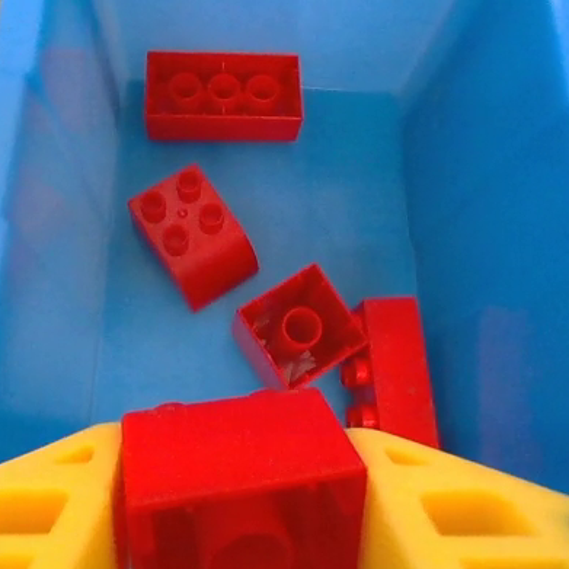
Q: Suppose a toss meant for the red square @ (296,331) hit the red lego @ (203,95) instead. Did it go wide to the right or left of the target, as seen by the camera?
A: left
Q: Numbering the items starting from the image's right edge, which gets number 1, the red lego @ (203,95) or the red square?
A: the red square
